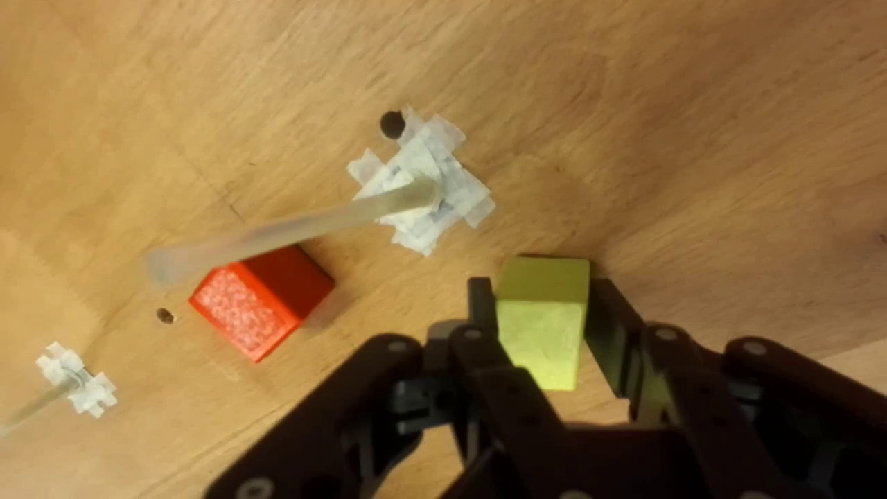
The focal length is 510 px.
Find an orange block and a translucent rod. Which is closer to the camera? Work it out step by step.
Orange block: at (257, 295), depth ≈ 18.7 cm
Translucent rod: at (177, 260), depth ≈ 9.8 cm
Comparison: 9.8 < 18.7
Answer: translucent rod
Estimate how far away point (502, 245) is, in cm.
18.2
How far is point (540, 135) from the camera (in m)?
0.160
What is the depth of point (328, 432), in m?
0.091
